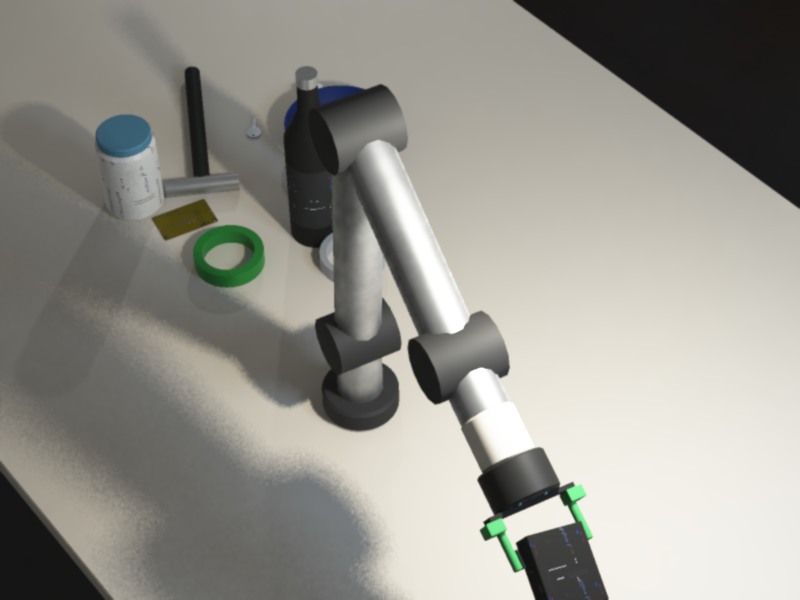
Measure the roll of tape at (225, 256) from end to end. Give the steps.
Physical size ~ 10.2 cm
Opposite edges: (193, 256), (264, 256)
Size in pixels = 264 - 193 = 71 px
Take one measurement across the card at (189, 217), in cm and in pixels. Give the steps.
Physical size ~ 8.2 cm
Opposite edges: (158, 229), (210, 210)
Size in pixels = sqrt((210 - 158)**2 + (229 - 210)**2) = 55 px
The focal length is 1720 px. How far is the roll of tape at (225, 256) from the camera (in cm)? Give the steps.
Distance from the camera = focal length * physical size / size in pixels = 1720 * 10.2 / 71 = 247.1 cm
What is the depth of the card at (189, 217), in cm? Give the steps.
Distance from the camera = focal length * physical size / size in pixels = 1720 * 8.2 / 55 = 256.4 cm
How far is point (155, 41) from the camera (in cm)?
283.5
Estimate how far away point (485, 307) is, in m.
2.44
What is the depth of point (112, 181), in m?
2.50
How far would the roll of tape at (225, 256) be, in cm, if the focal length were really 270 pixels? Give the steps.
Distance from the camera = focal length * physical size / size in pixels = 270 * 10.2 / 71 = 38.8 cm
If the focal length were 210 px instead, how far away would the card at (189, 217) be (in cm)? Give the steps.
Distance from the camera = focal length * physical size / size in pixels = 210 * 8.2 / 55 = 31.3 cm
